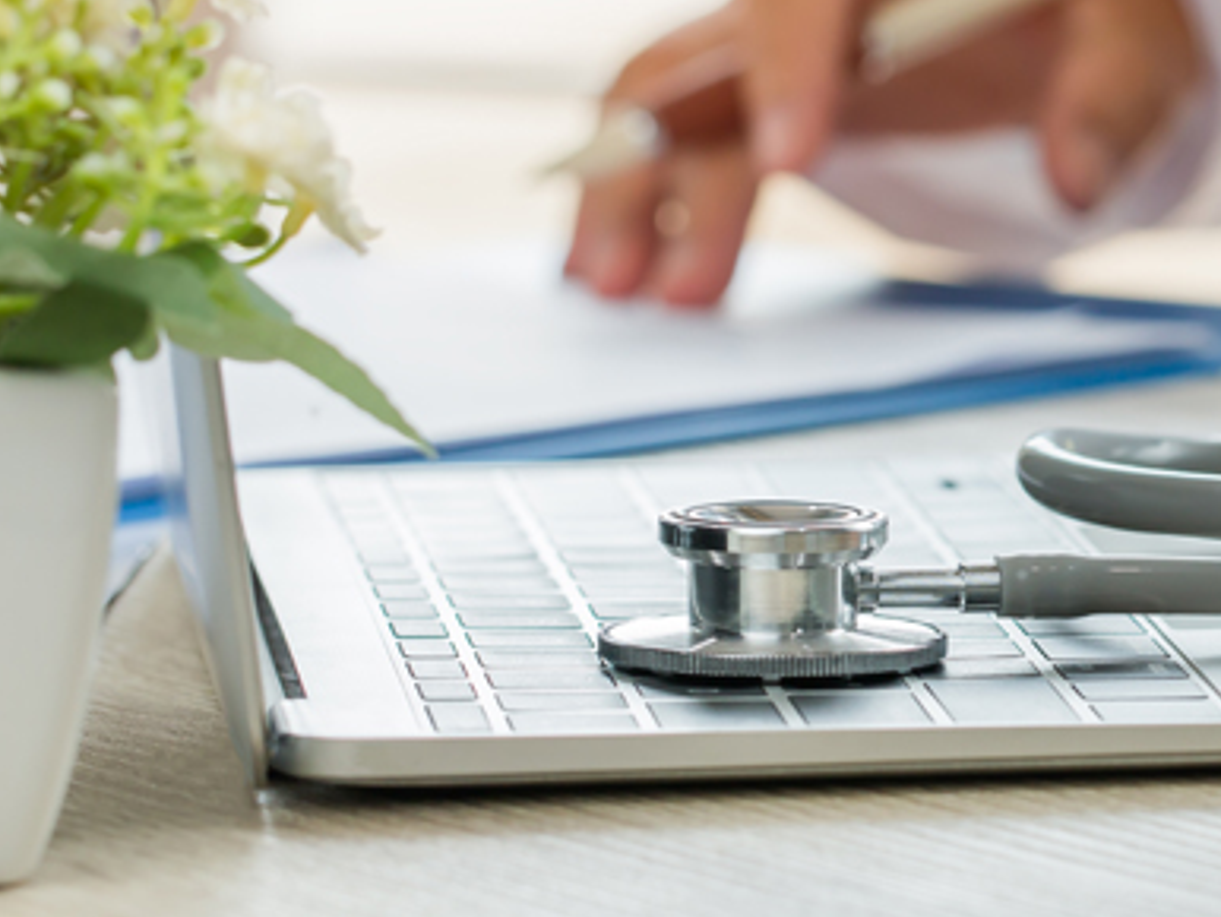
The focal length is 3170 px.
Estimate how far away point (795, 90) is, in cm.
80.0
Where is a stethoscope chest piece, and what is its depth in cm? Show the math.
Pixel: (773, 599)
Edge pixels: (602, 630), (937, 630)
Size in the image = 937 − 602 = 335 px
Real size ≈ 3.9 cm
Depth = focal length × real size / size in the image = 3170 × 3.9 / 335 = 36.9 cm
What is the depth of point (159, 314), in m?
0.313
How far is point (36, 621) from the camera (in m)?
0.322
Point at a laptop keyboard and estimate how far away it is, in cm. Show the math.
Pixel: (602, 558)
Edge pixels: (362, 564), (1209, 684)
Size in the image = √((1209 − 362)² + (684 − 564)²) = 855 px
Real size ≈ 10.8 cm
Depth = focal length × real size / size in the image = 3170 × 10.8 / 855 = 40.0 cm
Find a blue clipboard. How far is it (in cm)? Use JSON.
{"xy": [918, 396], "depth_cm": 63.1}
